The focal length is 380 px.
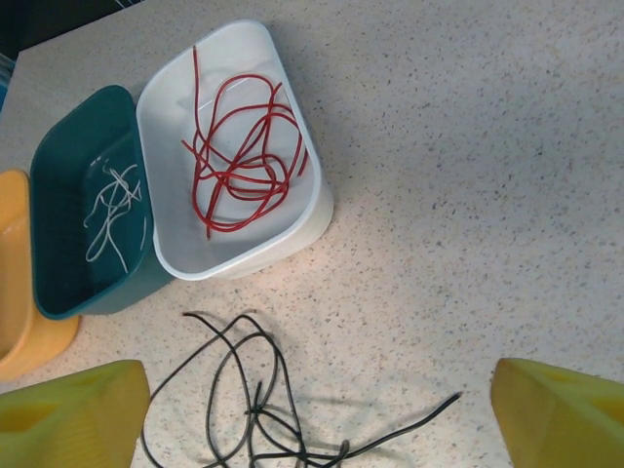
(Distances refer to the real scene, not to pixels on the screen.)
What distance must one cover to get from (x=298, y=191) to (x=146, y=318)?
209 mm

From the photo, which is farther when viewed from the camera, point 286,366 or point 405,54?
point 405,54

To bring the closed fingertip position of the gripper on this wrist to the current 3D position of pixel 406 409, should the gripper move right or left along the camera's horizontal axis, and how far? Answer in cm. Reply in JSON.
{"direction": "right", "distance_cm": 6.7}

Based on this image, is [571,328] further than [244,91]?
No

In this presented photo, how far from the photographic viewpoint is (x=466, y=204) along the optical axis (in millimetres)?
302

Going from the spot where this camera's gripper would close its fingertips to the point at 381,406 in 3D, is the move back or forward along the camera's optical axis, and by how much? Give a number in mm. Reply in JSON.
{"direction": "forward", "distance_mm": 193}

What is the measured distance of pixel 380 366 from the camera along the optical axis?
0.29 metres

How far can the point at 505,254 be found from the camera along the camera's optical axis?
0.922ft

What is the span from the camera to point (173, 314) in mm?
386

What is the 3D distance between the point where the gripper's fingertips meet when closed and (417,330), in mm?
215

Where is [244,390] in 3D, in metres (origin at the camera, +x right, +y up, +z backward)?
(-0.060, -0.133, -0.333)

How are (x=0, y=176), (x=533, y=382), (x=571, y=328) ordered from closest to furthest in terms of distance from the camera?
(x=533, y=382)
(x=571, y=328)
(x=0, y=176)

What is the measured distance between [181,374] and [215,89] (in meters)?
0.31

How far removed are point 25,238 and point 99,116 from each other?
212 mm

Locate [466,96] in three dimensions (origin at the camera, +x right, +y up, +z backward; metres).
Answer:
(0.132, 0.122, -0.327)

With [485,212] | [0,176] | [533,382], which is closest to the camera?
[533,382]

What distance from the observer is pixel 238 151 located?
0.39 m

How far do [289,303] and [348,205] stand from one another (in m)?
0.10

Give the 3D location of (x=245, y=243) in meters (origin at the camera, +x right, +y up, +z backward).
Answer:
(-0.066, -0.005, -0.371)

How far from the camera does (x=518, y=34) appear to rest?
0.32 m

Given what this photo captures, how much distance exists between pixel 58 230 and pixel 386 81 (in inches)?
15.53

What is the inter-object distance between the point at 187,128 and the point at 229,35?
0.368 ft

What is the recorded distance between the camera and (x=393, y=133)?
1.132ft

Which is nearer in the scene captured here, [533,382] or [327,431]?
[533,382]

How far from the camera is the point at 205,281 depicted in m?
0.38

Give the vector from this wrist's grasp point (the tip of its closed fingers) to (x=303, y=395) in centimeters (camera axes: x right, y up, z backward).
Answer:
(-0.9, -9.4, -21.8)

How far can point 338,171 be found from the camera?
0.36 m
